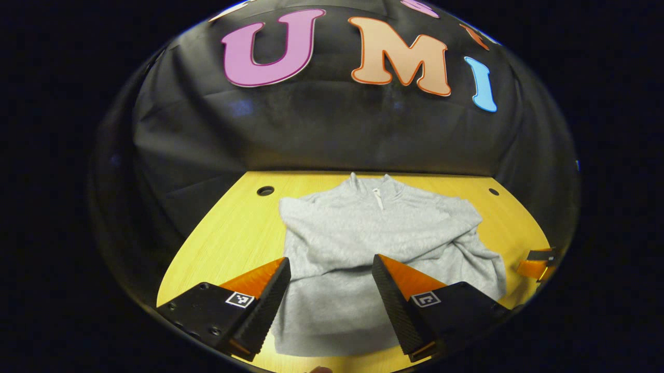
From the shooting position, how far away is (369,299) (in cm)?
18.5

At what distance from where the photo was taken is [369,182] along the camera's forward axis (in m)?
0.462

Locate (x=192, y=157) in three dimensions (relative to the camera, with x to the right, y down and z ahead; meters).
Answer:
(-0.490, -0.127, 0.421)

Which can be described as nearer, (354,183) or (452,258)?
(452,258)

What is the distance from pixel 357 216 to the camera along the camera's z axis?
1.093ft

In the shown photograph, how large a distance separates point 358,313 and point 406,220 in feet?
0.737

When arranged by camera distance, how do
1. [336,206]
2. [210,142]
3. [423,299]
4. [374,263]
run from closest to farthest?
[423,299], [374,263], [336,206], [210,142]

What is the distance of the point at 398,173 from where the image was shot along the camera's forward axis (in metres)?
0.540

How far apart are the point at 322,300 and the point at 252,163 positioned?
0.501 metres

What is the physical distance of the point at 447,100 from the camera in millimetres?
377

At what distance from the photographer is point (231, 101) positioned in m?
0.359

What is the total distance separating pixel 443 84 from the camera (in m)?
0.341

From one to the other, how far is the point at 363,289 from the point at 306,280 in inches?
3.44

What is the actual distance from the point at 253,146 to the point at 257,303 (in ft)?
1.670

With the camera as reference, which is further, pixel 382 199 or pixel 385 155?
pixel 385 155

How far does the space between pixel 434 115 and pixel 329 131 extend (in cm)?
35.4

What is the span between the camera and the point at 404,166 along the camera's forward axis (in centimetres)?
52.4

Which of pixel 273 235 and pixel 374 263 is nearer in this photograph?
pixel 374 263

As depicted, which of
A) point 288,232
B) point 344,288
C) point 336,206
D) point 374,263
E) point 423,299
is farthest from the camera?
point 336,206

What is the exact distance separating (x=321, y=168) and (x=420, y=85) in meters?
0.451

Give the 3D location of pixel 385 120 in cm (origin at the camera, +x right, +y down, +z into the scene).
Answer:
(16.0, -23.2, 43.8)

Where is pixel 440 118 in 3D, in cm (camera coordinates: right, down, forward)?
(36.2, -26.8, 42.2)

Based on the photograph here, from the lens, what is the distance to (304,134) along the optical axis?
459 millimetres
